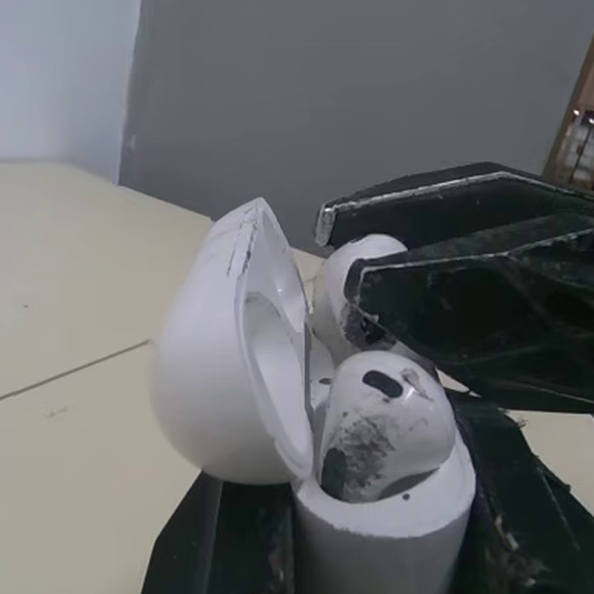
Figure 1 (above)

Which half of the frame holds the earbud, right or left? right
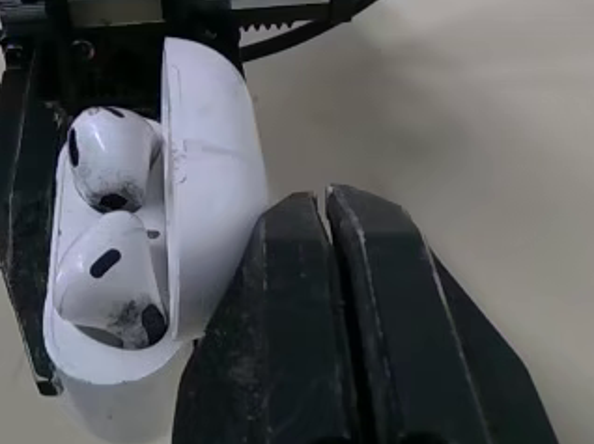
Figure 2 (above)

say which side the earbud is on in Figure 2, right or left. left
